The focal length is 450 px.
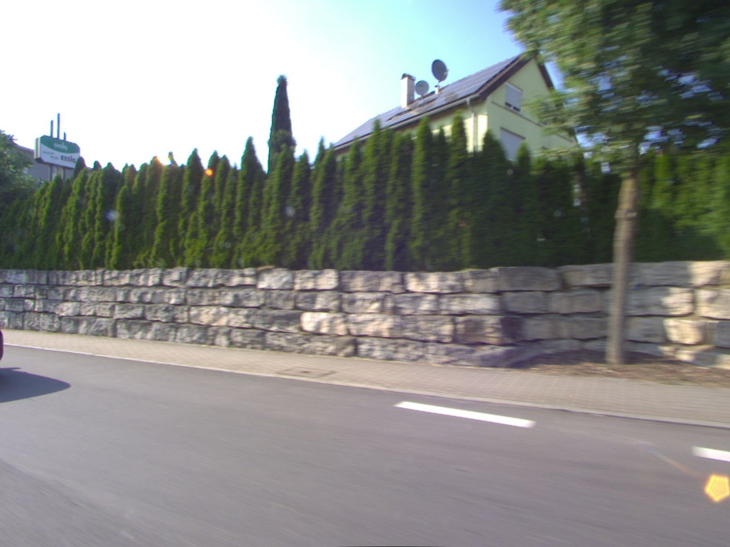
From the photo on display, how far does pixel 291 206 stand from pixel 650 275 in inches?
312

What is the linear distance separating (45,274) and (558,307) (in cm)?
1586

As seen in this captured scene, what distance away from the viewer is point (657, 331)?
7.83 m

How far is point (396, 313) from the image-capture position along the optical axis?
8980mm

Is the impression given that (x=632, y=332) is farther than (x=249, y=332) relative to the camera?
No

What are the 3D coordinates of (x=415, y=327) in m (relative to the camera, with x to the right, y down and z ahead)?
(0.98, 1.00, 8.53)

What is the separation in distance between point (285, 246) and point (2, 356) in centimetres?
556

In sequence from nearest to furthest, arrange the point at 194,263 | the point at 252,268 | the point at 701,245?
the point at 701,245
the point at 252,268
the point at 194,263

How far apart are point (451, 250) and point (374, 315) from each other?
2012 millimetres

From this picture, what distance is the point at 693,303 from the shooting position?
7.44 metres

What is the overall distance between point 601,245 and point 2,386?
10766 millimetres

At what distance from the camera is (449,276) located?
8606 millimetres

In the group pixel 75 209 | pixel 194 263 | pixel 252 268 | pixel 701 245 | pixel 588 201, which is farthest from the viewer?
pixel 75 209

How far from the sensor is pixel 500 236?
887 centimetres

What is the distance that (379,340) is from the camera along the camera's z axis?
8705 millimetres

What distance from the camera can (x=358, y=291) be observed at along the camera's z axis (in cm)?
970

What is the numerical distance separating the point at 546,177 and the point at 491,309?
3468 millimetres

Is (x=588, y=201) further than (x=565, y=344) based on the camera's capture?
Yes

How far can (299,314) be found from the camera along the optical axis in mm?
9924

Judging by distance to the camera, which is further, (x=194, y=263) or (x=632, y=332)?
(x=194, y=263)

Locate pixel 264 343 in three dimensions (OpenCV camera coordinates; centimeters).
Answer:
(-223, 151, 1016)

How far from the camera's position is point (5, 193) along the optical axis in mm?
18668

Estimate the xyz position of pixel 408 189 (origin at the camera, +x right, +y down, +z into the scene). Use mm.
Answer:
(936, -1740, 9646)
